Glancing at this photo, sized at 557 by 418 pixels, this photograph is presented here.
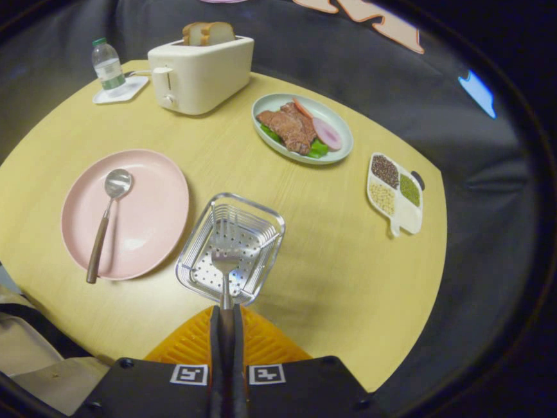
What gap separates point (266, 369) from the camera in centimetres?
5.8

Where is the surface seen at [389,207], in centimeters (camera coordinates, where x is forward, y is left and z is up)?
(34.1, -20.1, 0.8)

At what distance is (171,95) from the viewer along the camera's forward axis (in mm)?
291

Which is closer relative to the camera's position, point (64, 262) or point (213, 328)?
point (213, 328)

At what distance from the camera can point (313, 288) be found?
0.898 feet

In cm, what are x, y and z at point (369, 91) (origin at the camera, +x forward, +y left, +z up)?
(47.3, -28.8, 38.7)

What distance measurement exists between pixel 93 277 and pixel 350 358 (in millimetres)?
404

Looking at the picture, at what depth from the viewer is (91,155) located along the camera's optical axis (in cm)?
26.5

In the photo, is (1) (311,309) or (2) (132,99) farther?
(2) (132,99)

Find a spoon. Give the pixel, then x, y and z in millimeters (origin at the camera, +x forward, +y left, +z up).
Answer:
[106, 220], at (216, 230, -14)

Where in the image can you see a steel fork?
[225,269]

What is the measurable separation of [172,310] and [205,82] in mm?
405

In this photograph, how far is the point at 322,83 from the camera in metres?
0.521

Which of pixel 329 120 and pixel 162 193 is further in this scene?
pixel 329 120

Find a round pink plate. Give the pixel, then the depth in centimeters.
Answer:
[148,204], 25.5 centimeters

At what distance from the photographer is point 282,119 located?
0.346 m

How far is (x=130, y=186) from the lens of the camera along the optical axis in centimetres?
25.3

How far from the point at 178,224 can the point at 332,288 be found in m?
0.238

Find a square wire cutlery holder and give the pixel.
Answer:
[257, 220]

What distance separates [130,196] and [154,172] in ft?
0.187

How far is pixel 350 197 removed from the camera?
35.5 cm
